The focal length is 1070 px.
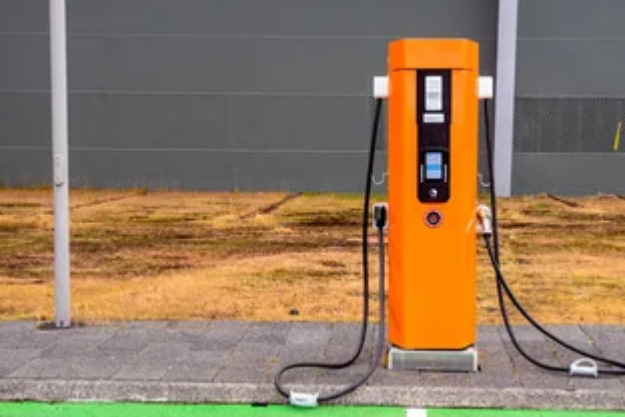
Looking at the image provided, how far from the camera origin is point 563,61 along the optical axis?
2313 cm

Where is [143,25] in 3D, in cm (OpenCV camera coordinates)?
(-369, -400, 2398)

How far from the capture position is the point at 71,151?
2428cm

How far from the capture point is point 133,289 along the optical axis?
11076 millimetres

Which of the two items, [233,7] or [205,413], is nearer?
[205,413]

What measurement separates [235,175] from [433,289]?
17.5m

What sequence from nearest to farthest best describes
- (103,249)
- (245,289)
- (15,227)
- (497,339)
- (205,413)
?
(205,413)
(497,339)
(245,289)
(103,249)
(15,227)

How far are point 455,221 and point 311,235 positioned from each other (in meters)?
9.27

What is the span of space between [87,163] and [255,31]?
4816mm

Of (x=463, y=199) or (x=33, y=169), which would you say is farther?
(x=33, y=169)

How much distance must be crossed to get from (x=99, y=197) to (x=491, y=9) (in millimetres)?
9340

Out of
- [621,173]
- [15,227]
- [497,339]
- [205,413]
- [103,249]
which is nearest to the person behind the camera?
[205,413]

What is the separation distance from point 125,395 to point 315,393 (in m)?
1.18

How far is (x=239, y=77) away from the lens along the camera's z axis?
24.0m

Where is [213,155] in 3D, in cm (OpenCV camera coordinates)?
(-220, -118, 2422)

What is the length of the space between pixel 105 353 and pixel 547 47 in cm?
1755

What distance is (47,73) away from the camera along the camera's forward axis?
24.3m

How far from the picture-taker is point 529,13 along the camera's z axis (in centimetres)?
2309

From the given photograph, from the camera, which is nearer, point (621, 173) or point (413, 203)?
point (413, 203)

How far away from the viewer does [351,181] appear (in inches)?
950

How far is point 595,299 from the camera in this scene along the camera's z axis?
10391 millimetres

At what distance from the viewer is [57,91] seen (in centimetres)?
824

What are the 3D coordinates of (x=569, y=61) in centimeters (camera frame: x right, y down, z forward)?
(558, -320, 2310)
